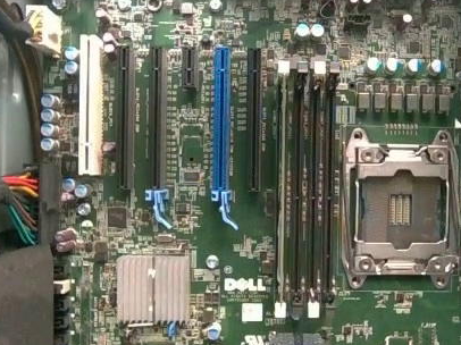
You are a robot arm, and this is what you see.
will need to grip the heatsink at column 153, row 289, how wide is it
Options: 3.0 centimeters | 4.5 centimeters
4.5 centimeters
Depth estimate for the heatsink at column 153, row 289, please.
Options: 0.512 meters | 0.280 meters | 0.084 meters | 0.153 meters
0.280 meters
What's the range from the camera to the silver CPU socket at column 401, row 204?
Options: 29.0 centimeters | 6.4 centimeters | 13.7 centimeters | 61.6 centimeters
29.0 centimeters
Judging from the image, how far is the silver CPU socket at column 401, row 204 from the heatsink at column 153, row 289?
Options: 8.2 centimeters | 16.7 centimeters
16.7 centimeters
